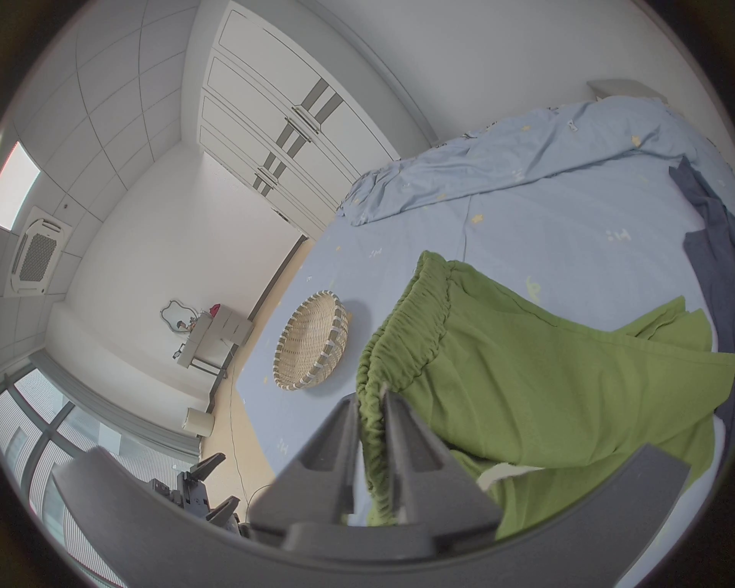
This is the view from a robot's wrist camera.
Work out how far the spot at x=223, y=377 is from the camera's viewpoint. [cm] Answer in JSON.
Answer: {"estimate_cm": 250.4}
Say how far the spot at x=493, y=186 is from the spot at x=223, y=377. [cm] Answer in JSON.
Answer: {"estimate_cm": 363.8}
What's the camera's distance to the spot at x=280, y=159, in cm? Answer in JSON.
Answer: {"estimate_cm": 132.4}
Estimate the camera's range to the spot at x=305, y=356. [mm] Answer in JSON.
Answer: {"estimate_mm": 557}
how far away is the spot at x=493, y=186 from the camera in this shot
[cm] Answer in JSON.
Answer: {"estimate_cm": 43.1}
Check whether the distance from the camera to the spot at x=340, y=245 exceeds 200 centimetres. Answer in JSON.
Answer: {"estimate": false}
